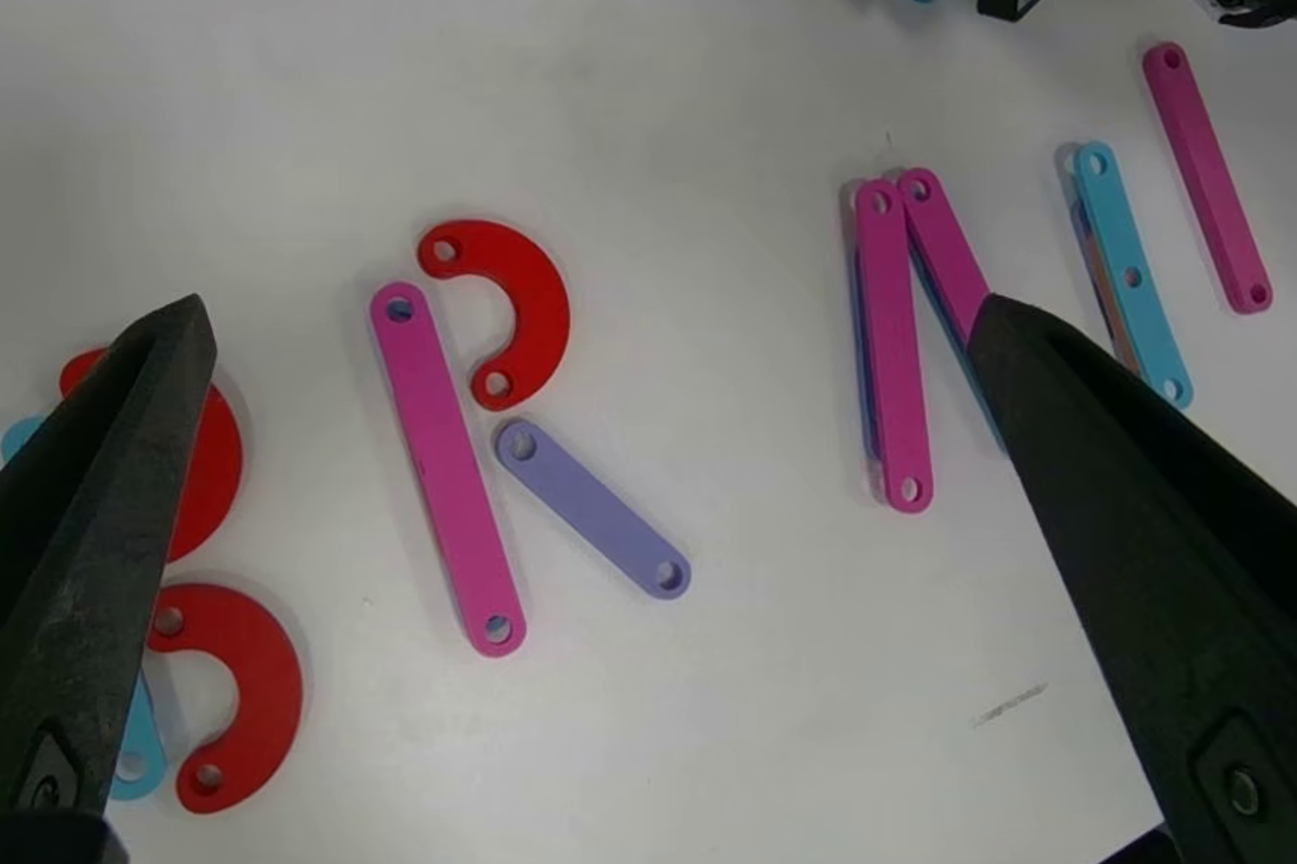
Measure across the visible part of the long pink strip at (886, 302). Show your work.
Actual span ≈ 13.0 cm
Edges: (874, 180), (907, 511)
Apparent span = √((907 − 874)² + (511 − 180)²) = 333 px
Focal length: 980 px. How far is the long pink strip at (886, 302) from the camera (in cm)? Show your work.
Distance = focal length × actual span ÷ apparent span = 980 × 13.0 ÷ 333 = 38.3 cm
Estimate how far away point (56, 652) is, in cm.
8.1
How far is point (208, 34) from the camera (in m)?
0.339
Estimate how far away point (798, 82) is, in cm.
39.3
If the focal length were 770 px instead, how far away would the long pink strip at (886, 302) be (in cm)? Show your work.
Distance = focal length × actual span ÷ apparent span = 770 × 13.0 ÷ 333 = 30.1 cm
